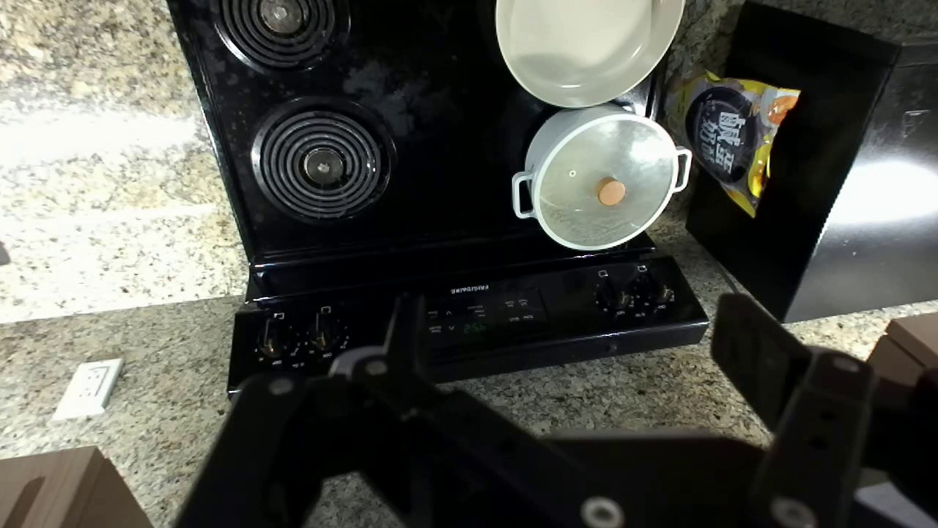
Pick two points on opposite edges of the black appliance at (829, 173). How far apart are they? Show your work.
True size ≈ 45.4 cm
Opposite edges: (799, 320), (859, 32)
Size in the image = √((859 − 799)² + (320 − 32)²) = 294 px
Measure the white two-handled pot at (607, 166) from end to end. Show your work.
True size ≈ 22.6 cm
Opposite edges: (559, 242), (638, 116)
Size in the image = √((638 − 559)² + (242 − 116)²) = 149 px
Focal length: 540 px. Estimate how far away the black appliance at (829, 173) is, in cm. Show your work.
Depth = focal length × true size ÷ size in the image = 540 × 45.4 ÷ 294 = 83.4 cm
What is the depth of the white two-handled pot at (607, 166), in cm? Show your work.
Depth = focal length × true size ÷ size in the image = 540 × 22.6 ÷ 149 = 81.9 cm
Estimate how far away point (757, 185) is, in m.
0.814
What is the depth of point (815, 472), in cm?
7.7
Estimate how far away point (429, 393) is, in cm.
10.4
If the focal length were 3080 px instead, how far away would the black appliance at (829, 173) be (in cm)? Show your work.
Depth = focal length × true size ÷ size in the image = 3080 × 45.4 ÷ 294 = 475.6 cm
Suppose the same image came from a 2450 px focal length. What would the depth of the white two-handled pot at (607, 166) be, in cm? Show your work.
Depth = focal length × true size ÷ size in the image = 2450 × 22.6 ÷ 149 = 371.6 cm
